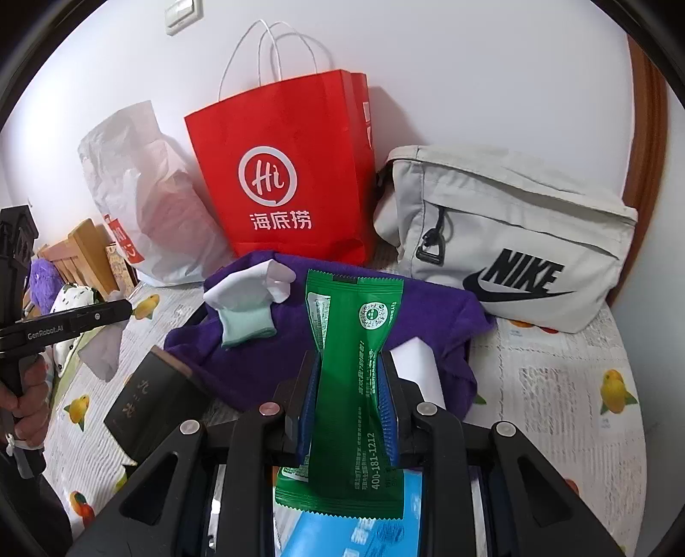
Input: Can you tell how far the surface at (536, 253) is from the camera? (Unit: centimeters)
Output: 22.4 centimetres
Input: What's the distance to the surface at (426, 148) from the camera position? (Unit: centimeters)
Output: 23.4 centimetres
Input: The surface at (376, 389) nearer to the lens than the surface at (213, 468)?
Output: No
